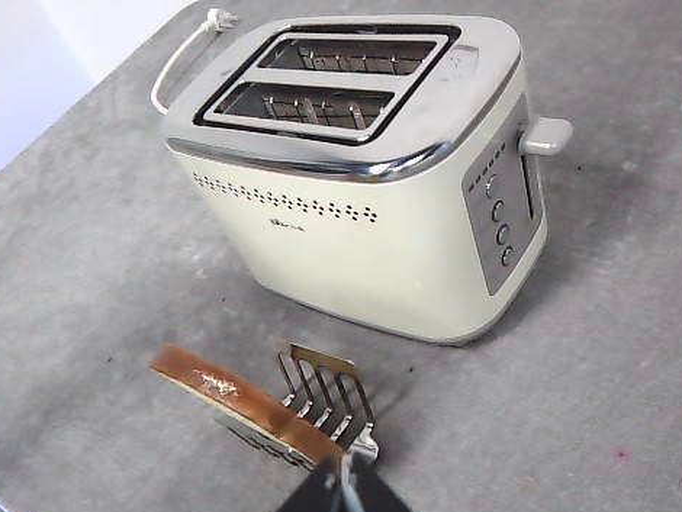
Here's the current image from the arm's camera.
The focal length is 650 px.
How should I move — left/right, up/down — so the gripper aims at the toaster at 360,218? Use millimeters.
The gripper is lined up with the toaster at 360,218 once it moves 11 mm right and 1 mm up.
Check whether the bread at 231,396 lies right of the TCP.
no
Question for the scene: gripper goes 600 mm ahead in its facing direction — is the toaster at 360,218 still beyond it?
no
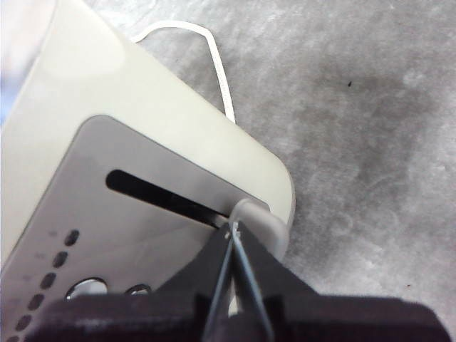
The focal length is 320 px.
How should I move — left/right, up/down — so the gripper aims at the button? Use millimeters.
The gripper is lined up with the button once it moves 10 mm right and 1 mm up.
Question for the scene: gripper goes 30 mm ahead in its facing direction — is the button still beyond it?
no
